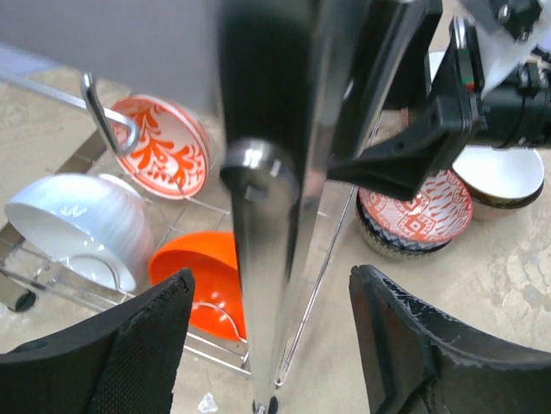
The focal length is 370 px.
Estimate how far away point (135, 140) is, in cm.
38.5
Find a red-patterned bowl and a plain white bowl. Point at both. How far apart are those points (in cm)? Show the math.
Red-patterned bowl: at (430, 219), depth ≈ 41.9 cm
Plain white bowl: at (76, 213), depth ≈ 26.6 cm
Offset in the image plane ≈ 31.1 cm
Depth offset = 41.9 - 26.6 = 15.3 cm
Distance = sqrt(offset in the image plane^2 + depth offset^2) = sqrt(31.1^2 + 15.3^2) = 34.7 cm
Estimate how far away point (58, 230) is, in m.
0.28
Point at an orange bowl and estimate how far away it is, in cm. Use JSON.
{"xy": [223, 315], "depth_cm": 33.5}
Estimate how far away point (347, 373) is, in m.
0.36
